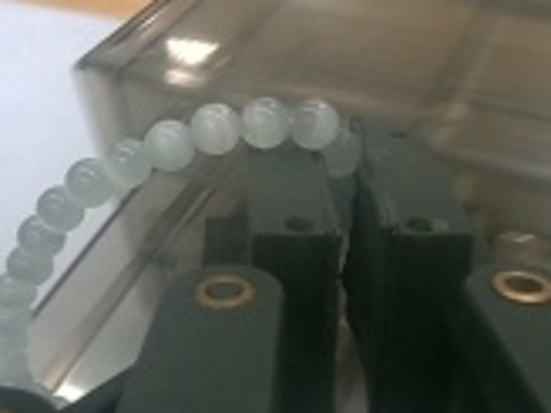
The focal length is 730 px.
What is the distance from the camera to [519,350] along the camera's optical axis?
0.199 ft

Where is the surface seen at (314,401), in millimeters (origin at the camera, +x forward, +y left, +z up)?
(80, -4, -21)

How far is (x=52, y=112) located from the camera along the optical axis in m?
0.353

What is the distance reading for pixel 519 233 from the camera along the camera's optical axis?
153 mm

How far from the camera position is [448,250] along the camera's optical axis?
0.250ft

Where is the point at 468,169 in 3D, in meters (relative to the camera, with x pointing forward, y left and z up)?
(0.151, -0.040, 0.008)

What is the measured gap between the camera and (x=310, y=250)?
0.078 m

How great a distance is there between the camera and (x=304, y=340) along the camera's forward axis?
8.0 centimetres

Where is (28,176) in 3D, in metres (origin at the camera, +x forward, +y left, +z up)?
(0.319, 0.108, 0.013)

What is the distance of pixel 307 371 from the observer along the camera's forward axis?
8.0cm

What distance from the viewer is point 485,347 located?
0.064 meters

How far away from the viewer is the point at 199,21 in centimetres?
20.5
